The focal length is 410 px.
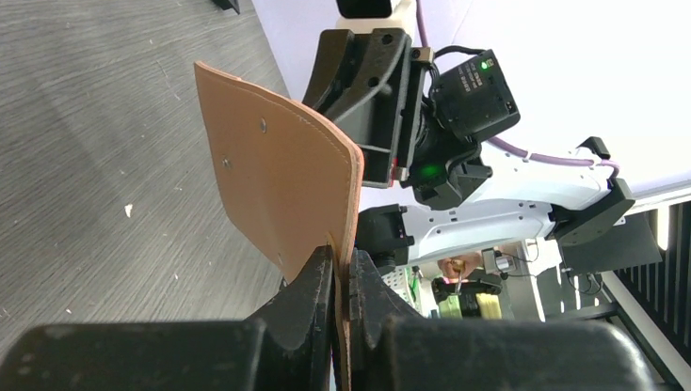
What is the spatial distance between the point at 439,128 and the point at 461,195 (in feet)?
0.263

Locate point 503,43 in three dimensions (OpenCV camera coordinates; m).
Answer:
(0.283, -0.272, 0.731)

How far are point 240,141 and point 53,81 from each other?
0.496 feet

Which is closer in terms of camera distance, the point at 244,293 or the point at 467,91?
the point at 467,91

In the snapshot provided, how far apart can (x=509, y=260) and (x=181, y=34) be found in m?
1.013

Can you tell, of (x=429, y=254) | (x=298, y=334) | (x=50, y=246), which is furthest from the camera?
(x=429, y=254)

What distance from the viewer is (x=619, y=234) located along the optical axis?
99.8 centimetres

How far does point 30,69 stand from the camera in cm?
23.6

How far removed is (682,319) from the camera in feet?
12.176

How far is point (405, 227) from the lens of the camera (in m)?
0.542

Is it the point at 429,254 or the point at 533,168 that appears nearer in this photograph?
the point at 533,168

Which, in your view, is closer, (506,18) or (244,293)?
(244,293)

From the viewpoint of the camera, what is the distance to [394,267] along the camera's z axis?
53.8cm

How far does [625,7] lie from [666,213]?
4.103m

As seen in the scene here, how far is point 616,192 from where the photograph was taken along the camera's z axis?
462mm

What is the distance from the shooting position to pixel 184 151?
370 millimetres

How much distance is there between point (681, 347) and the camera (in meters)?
3.796

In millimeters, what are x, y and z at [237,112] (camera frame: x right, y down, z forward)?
(-49, -38, 185)

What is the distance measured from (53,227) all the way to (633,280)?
5.619 metres

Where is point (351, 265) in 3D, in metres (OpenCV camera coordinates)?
(0.002, 0.021, 0.119)

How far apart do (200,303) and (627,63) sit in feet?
2.701

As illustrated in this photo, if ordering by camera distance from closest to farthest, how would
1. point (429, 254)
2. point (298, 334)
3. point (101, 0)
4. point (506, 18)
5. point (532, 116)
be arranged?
point (298, 334) → point (101, 0) → point (429, 254) → point (506, 18) → point (532, 116)

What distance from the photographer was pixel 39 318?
0.657 ft
